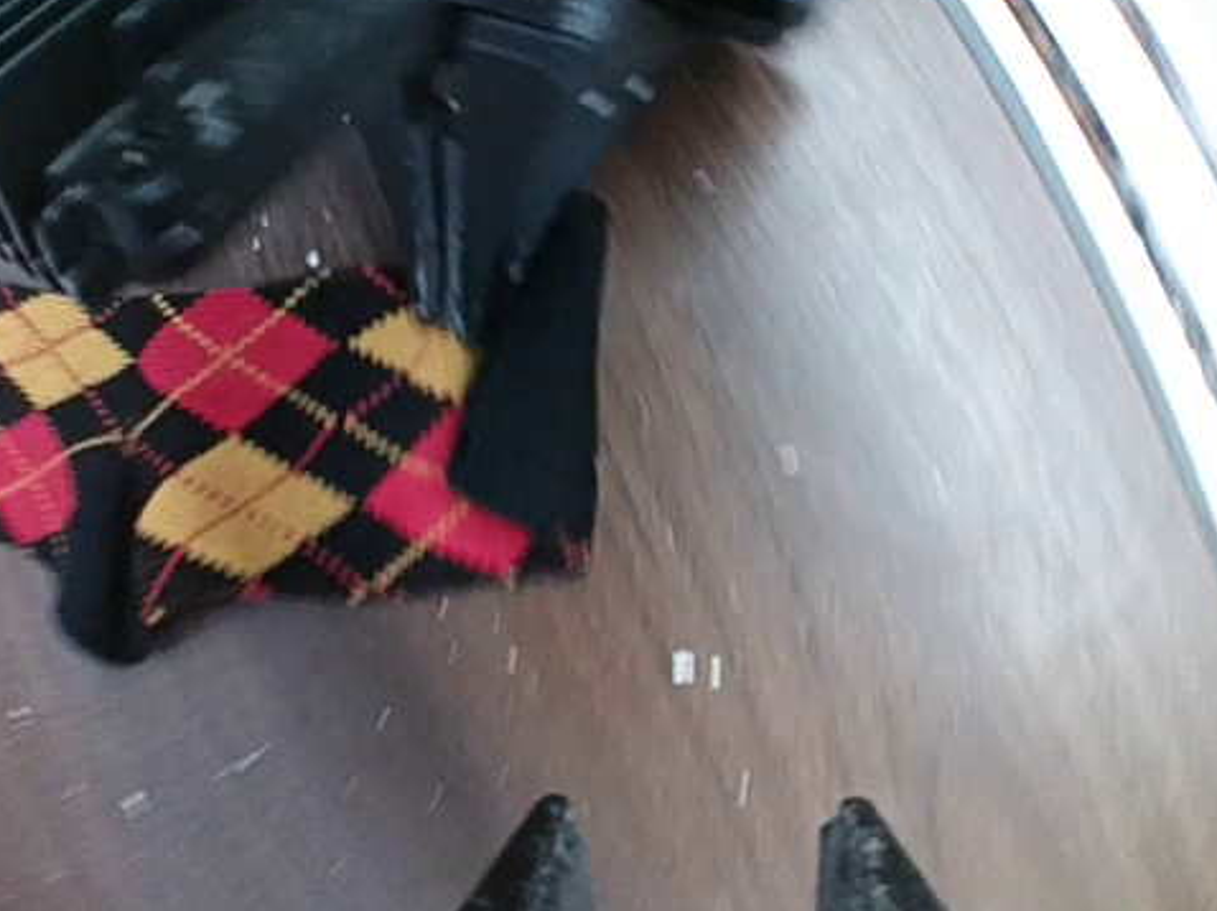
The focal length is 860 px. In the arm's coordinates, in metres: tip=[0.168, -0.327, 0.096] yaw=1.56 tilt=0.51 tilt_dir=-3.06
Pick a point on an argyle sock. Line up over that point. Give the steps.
Argyle sock: pixel (189, 451)
Where the gripper would land: (724, 668)
Offset right in the picture ≈ -0.129 m
Offset up in the picture ≈ 0.046 m
Picture right, in the arm's axes = (cos(yaw), sin(yaw)) = (cos(1.56), sin(1.56)) = (0.011, 1.000)
Picture up, in the arm's axes = (-sin(yaw), cos(yaw)) = (-1.000, 0.011)
Move = offset right × picture right + offset up × picture up = -0.129 × (0.011, 1.000) + 0.046 × (-1.000, 0.011) = (-0.047, -0.128) m
New position = tip + move = (0.168, -0.327) + (-0.047, -0.128) = (0.121, -0.455) m
Length of the move = √((-0.047)² + (-0.128)²) = 0.136 m
Lined up to begin with (within 0.02 m)? 0.136 ≥ 0.02, so no
